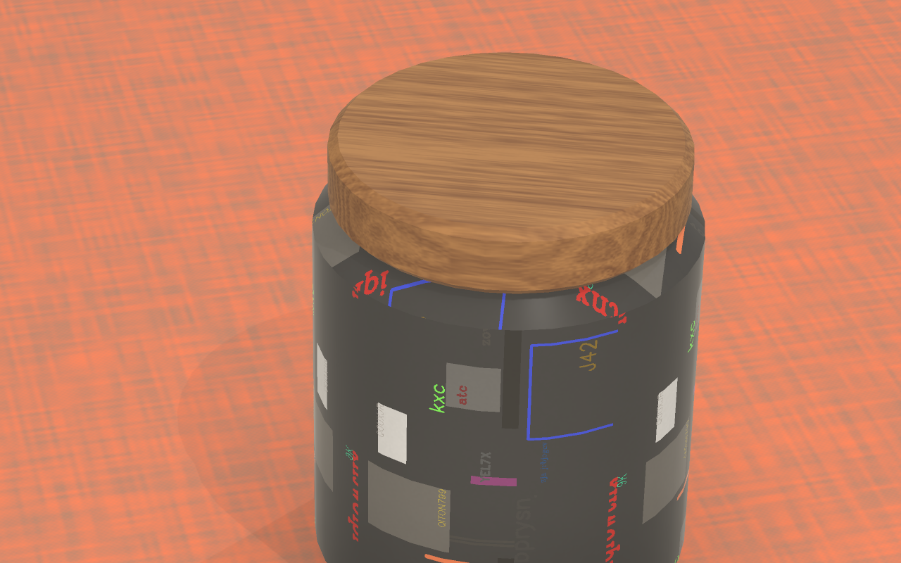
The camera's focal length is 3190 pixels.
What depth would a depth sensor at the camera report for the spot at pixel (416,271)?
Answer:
615 millimetres
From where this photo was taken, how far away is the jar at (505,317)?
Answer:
613 millimetres
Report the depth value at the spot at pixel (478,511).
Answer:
637 millimetres
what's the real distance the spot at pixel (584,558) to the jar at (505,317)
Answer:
62 millimetres
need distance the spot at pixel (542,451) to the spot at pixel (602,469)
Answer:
15 millimetres
